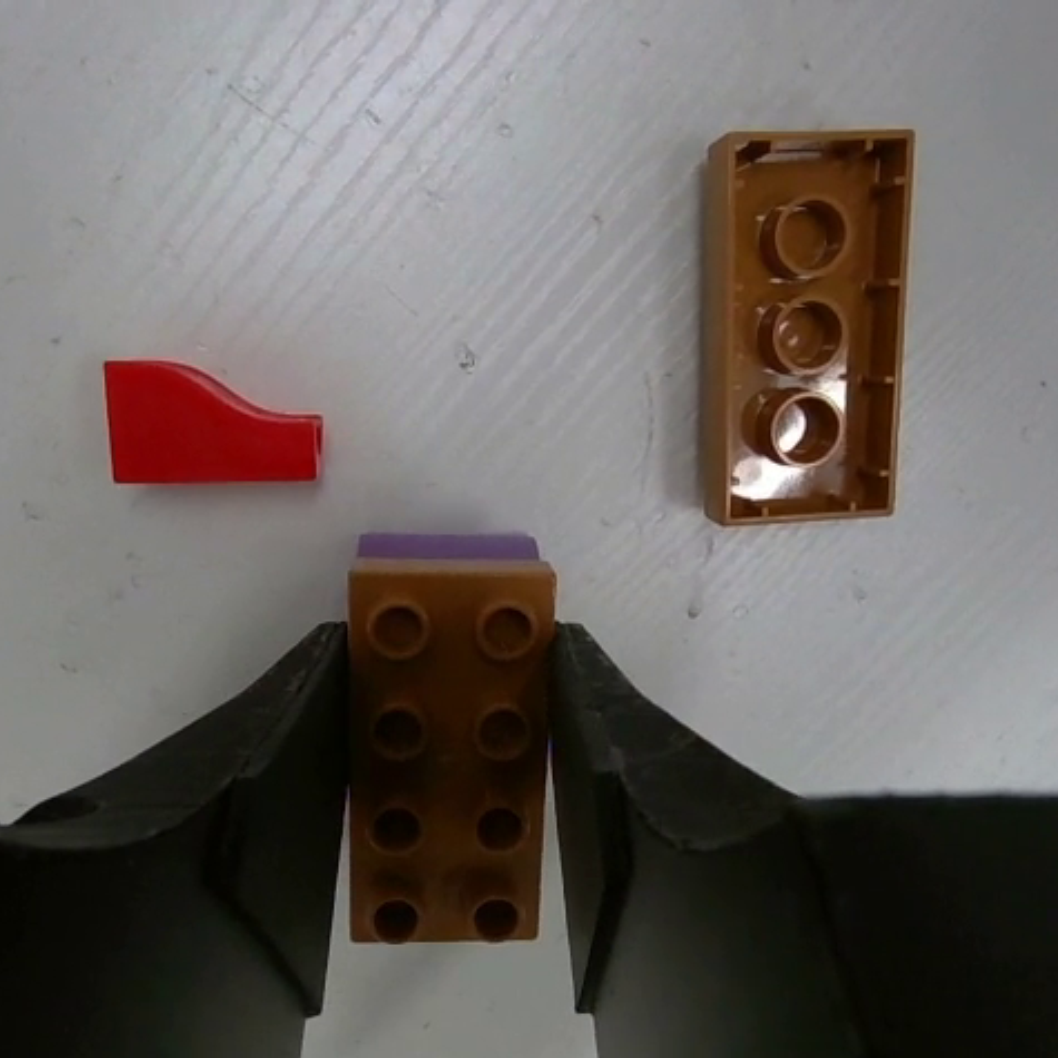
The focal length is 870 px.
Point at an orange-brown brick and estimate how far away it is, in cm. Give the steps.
Pixel: (448, 635)
Edge pixels: (452, 562), (452, 941)
Size in pixels = 941 − 562 = 379 px
Real size ≈ 6.2 cm
Depth = focal length × real size ÷ size in pixels = 870 × 6.2 ÷ 379 = 14.2 cm
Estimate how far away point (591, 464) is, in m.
0.158
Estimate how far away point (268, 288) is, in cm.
14.6
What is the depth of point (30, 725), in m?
0.158
